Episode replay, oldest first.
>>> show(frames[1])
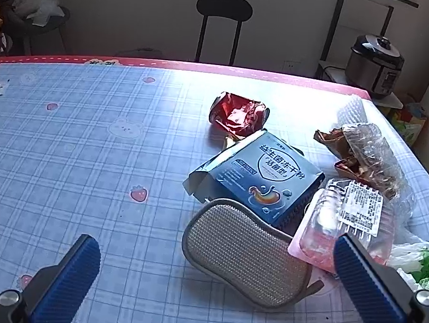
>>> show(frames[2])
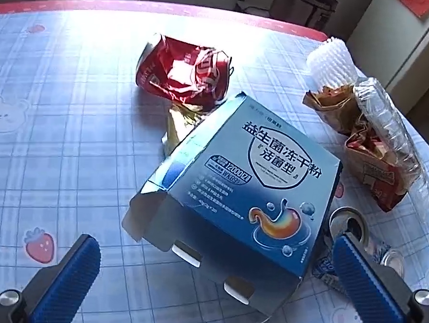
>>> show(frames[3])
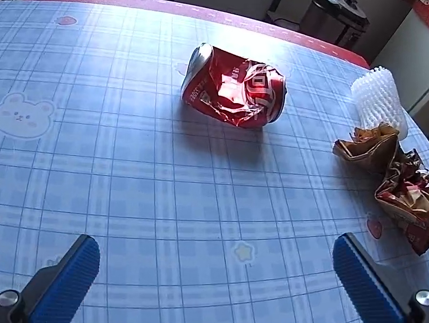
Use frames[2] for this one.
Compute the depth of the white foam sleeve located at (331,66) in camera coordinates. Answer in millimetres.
384 millimetres

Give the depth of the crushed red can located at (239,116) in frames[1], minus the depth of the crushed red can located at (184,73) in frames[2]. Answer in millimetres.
211 millimetres

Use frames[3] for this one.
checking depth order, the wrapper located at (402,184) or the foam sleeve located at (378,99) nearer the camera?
The wrapper

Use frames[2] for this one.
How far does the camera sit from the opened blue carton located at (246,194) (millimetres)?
214 millimetres

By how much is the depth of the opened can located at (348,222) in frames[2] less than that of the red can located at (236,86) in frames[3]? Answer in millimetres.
46 millimetres

